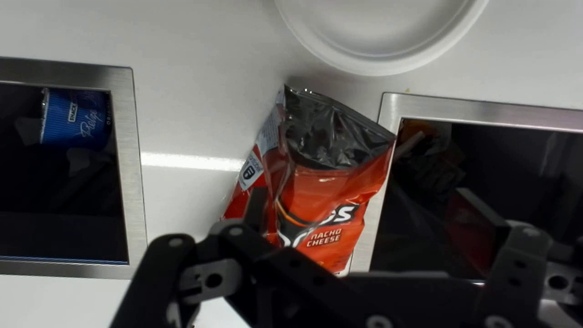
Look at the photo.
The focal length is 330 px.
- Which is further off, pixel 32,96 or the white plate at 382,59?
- Pixel 32,96.
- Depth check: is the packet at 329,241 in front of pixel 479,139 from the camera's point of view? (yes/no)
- Yes.
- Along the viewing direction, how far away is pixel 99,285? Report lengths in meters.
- 0.308 m.
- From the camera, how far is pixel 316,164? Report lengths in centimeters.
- 17.4 cm.
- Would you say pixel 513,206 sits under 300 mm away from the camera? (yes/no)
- No.
